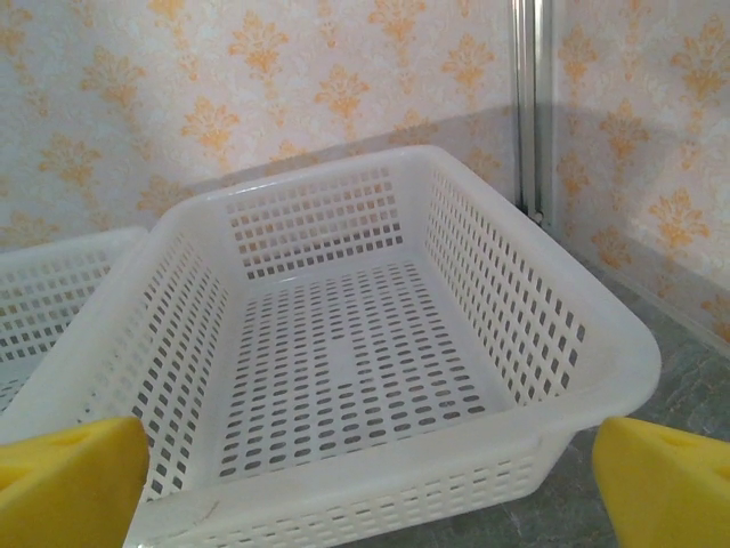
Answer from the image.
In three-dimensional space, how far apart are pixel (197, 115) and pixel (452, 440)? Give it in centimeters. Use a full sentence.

The segment joining pixel (197, 115) and pixel (452, 440) has a length of 42.5 centimeters.

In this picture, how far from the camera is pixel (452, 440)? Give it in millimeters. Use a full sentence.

Pixel (452, 440) lies at roughly 146 millimeters from the camera.

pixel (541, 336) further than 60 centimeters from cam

no

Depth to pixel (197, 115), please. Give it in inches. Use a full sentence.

The camera sees pixel (197, 115) at a depth of 17.8 inches.

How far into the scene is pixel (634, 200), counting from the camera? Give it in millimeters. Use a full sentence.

Along the camera's viewing axis, pixel (634, 200) is 416 millimeters out.

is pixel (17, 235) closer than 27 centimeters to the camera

no

